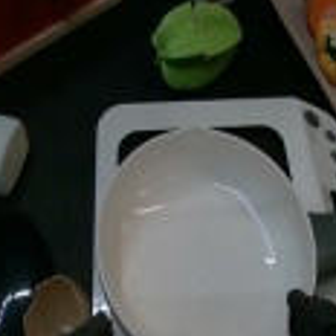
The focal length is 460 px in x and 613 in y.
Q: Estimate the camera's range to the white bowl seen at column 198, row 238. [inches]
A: The white bowl seen at column 198, row 238 sits about 11.9 inches away.
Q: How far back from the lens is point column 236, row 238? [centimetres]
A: Close to 30.1 centimetres.
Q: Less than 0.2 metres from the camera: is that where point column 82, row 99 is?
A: Nope
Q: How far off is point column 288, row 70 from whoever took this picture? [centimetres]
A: It's roughly 45.1 centimetres from the lens.
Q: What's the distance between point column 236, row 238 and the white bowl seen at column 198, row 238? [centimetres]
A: roughly 2.5 centimetres
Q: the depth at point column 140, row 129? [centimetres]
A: About 37.4 centimetres from the camera.
